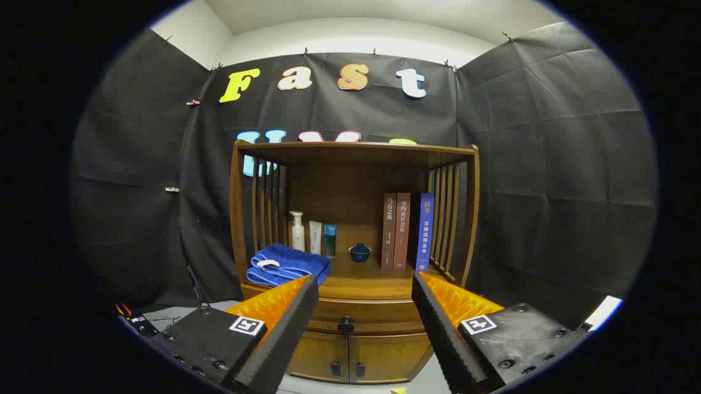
the white pump bottle located at x=297, y=231 depth: 65.9 cm
real distance the little dark blue lidded bowl located at x=359, y=252 to the spot at x=195, y=232: 118.7 cm
farther from camera (the table located at x=367, y=286 vs the drawer located at x=361, y=317): the table
the small teal bottle located at x=330, y=240 → the drawer located at x=361, y=317 length: 31.7 cm
d(the white pump bottle located at x=297, y=231, the table located at x=367, y=286): 31.3 cm
the spot at x=195, y=232 vs the spot at x=325, y=319 farther: the spot at x=195, y=232
depth at the small teal bottle located at x=330, y=240: 65.8 cm
